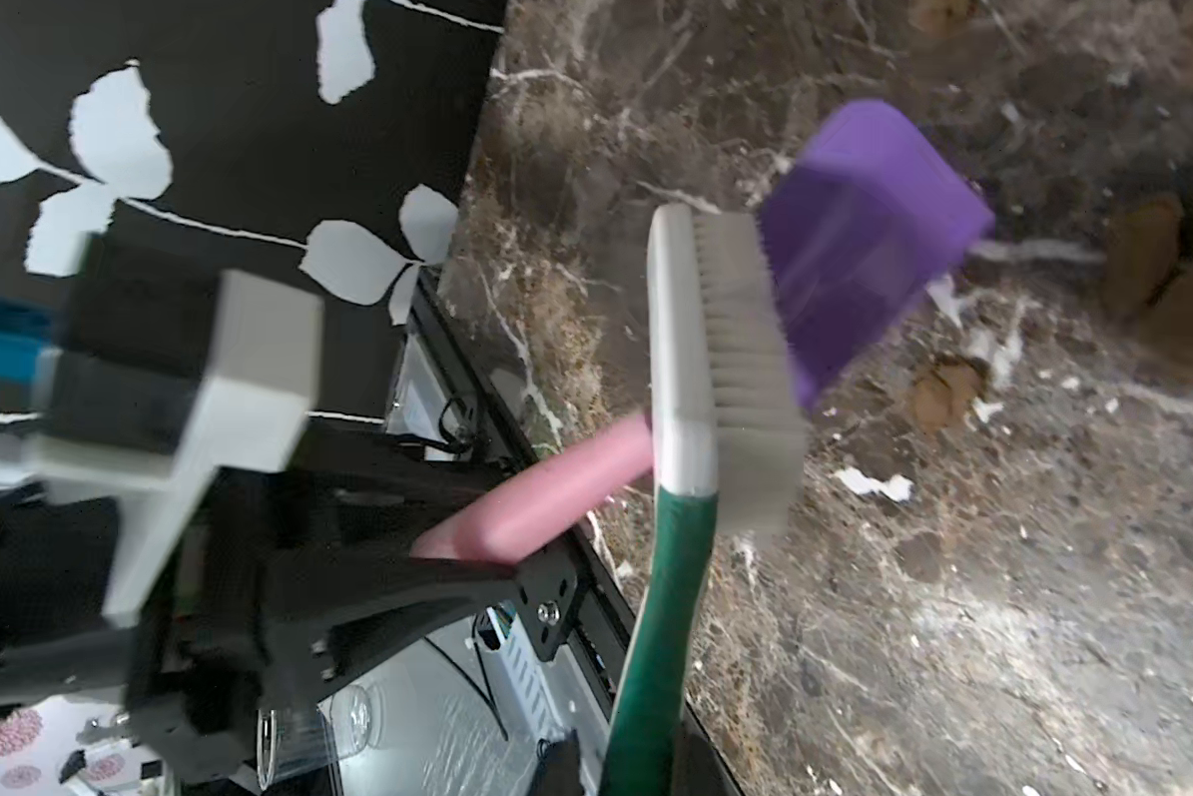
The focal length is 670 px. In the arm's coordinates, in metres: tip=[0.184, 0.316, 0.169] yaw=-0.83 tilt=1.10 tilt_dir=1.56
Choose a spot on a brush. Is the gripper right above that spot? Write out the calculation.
Brush: at (660, 585)
Where the gripper would land: (1092, 654)
Offset right in the image ~ -0.004 m
Offset up in the image ~ 0.022 m
Image right, in the arm's axes = (cos(yaw), sin(yaw)) = (cos(-0.83), sin(-0.83)) = (0.675, -0.738)
Image up, in the arm's axes = (-sin(yaw), cos(yaw)) = (0.738, 0.675)
Move = offset right * image right + offset up * image up = -0.004 * (0.675, -0.738) + 0.022 * (0.738, 0.675) = (0.014, 0.018) m
Goal = tip + move = (0.184, 0.316) + (0.014, 0.018) = (0.198, 0.334) m
Distance to move = sqrt(0.014**2 + 0.018**2) = 0.023 m
Lined up (within 0.02 m)? 0.023 >= 0.02, so no
